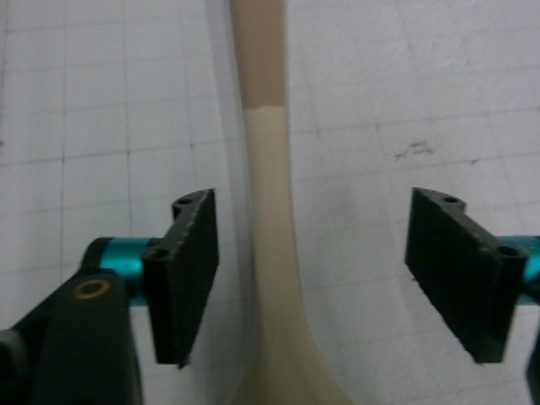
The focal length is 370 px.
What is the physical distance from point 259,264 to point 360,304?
3.8 cm

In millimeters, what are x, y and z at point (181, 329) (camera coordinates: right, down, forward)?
(-17, 25, 71)

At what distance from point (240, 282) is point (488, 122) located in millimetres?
119

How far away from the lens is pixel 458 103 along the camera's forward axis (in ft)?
0.492

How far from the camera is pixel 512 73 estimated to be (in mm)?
156

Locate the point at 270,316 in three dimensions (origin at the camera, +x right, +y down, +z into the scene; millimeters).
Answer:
(0, 38, 123)

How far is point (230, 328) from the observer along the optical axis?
12.2 centimetres

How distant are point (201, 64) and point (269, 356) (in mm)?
114

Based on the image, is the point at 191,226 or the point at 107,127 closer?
the point at 191,226

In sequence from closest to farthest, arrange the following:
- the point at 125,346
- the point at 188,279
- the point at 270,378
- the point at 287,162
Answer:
the point at 125,346 → the point at 188,279 → the point at 270,378 → the point at 287,162

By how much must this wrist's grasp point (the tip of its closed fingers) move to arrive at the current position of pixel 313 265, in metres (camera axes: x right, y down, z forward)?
(0.005, 0.016, 0.017)

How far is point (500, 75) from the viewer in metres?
0.155

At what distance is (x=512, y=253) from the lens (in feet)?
0.215

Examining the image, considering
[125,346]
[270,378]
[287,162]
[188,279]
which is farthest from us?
[287,162]

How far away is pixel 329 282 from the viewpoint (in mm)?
128

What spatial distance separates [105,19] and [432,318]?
173mm

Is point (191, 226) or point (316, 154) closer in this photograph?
point (191, 226)

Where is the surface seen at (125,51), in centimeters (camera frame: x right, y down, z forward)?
(-5.9, -6.1, 14.9)

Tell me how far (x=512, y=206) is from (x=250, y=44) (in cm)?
12.2

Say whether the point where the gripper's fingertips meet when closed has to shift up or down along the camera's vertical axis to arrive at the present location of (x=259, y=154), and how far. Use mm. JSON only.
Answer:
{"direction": "up", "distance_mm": 25}

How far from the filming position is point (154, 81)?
146 millimetres

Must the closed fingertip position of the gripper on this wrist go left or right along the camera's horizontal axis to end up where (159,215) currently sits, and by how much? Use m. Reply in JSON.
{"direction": "left", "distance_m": 0.050}

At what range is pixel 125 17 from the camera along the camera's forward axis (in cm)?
15.4

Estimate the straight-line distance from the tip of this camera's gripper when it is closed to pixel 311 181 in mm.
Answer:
29

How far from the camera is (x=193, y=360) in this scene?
4.68 inches

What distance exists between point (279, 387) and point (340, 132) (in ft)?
0.308
